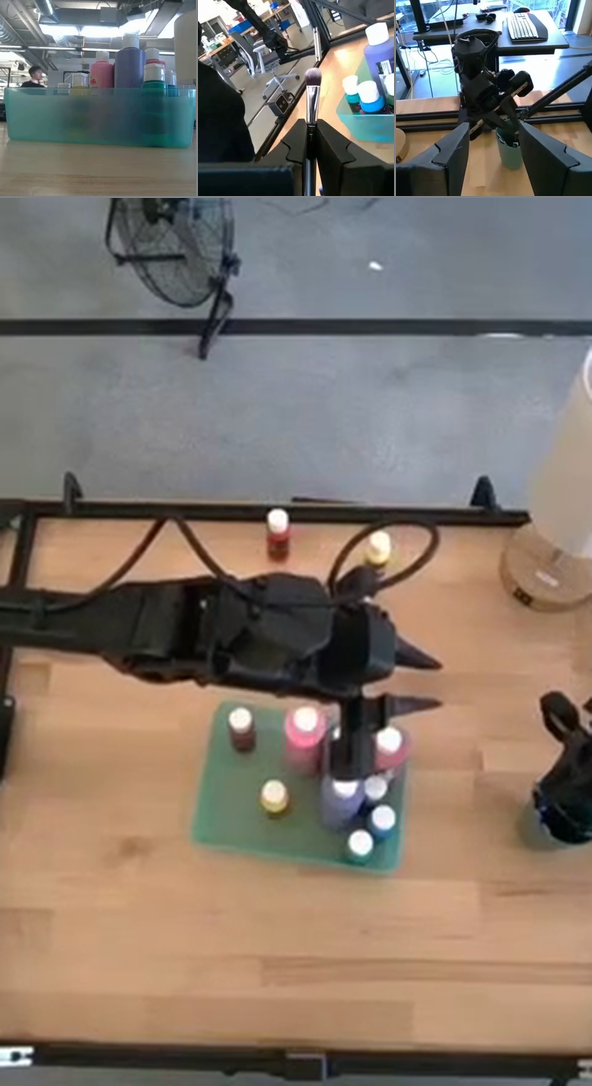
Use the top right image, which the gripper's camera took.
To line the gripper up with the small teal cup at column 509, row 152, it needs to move 6.1 centimeters right.
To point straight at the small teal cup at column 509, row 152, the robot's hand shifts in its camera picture down.
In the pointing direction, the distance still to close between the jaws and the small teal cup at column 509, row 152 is 23.9 centimeters.
